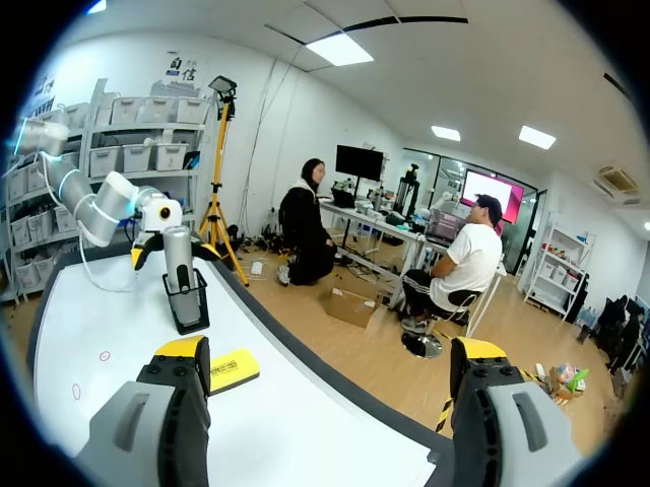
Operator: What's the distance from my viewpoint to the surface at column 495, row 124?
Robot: About 2347 millimetres.
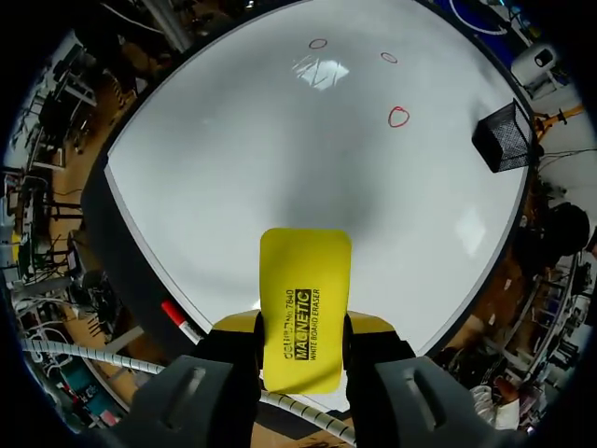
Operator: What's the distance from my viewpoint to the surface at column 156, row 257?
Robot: About 201 millimetres.
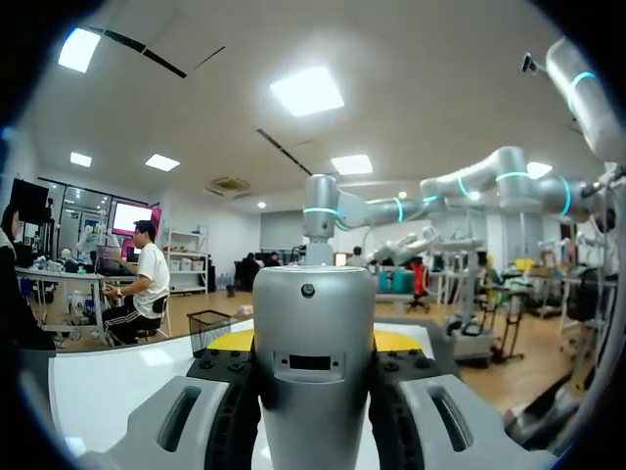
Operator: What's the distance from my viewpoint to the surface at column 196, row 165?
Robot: About 3202 millimetres.
